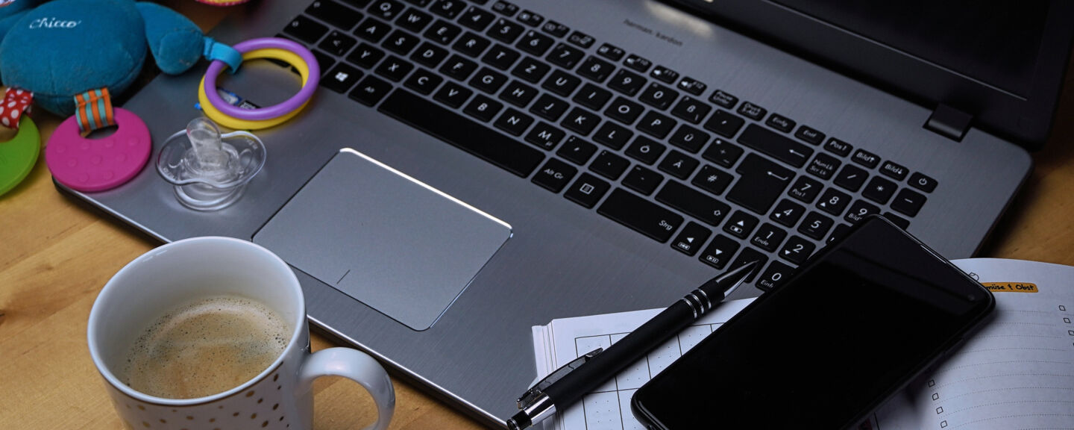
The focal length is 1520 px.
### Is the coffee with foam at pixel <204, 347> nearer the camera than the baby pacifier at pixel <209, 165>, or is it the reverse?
The nearer one is the coffee with foam.

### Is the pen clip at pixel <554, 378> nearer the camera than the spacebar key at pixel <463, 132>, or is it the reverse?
The nearer one is the pen clip.

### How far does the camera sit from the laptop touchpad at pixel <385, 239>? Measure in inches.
Somewhere near 28 in.

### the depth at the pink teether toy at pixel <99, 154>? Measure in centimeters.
The depth is 74 cm.

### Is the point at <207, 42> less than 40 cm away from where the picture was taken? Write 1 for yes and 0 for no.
0

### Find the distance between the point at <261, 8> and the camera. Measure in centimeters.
It's 82 cm away.

